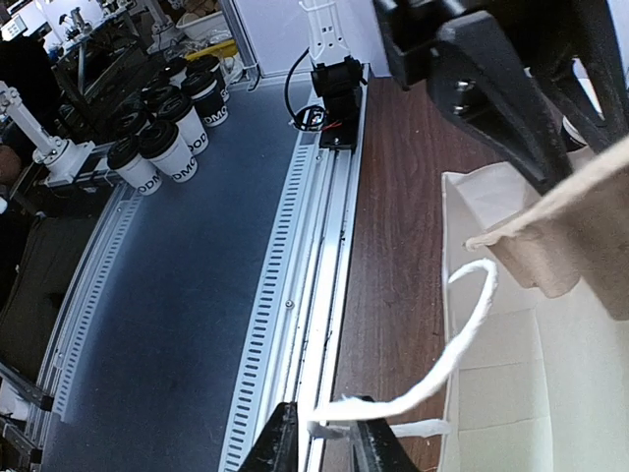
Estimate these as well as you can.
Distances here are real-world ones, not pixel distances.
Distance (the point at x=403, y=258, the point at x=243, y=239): 9.9 inches
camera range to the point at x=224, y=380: 16.1 inches
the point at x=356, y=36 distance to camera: 27.4 inches
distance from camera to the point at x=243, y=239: 20.8 inches
